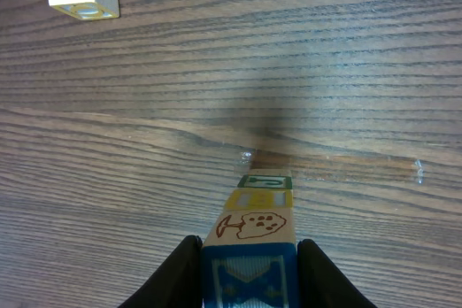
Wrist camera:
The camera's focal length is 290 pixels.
Q: Relative to my fingertips, how far to the side is the cream cube? A rough figure will do.
A: left by 0.11 m
Q: Which way, up or down in the wrist camera picture, should the jaws move so they point straight at the cream cube?
A: up
Q: how far forward must the claw go to be level with the cream cube
A rough figure will do.
A: 0.13 m
